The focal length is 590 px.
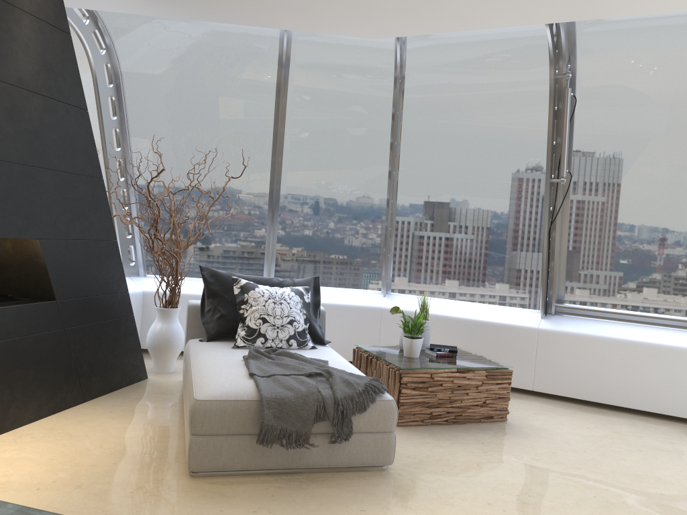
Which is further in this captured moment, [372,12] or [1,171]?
[372,12]

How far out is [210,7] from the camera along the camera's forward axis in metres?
4.31

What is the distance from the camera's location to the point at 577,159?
5331 millimetres

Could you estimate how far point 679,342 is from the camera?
4.94 meters

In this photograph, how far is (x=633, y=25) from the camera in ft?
15.2

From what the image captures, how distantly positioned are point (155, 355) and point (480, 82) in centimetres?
383

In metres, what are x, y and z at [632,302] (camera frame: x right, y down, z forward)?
(2.66, 0.41, 5.46)

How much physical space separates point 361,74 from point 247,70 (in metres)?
1.10

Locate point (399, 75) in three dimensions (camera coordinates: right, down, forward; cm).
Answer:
(52, -170, 555)

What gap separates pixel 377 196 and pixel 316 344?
2.12 m

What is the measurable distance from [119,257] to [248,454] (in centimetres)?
206

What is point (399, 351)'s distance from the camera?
4.82 metres

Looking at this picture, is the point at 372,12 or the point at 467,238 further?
the point at 467,238

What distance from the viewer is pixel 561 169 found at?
5.13 metres

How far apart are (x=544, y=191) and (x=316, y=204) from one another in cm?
226

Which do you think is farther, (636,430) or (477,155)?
(477,155)

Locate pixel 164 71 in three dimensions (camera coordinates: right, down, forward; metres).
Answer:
(-1.72, -1.78, 5.70)

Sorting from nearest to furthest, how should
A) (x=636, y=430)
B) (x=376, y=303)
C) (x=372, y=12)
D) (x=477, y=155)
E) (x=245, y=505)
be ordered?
(x=245, y=505), (x=372, y=12), (x=636, y=430), (x=477, y=155), (x=376, y=303)

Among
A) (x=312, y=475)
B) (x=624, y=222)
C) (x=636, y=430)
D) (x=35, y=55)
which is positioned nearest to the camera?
(x=312, y=475)

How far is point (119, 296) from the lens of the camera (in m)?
4.52

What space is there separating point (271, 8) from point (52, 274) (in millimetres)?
2359

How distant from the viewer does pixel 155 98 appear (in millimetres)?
5789

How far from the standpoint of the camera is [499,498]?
10.3ft
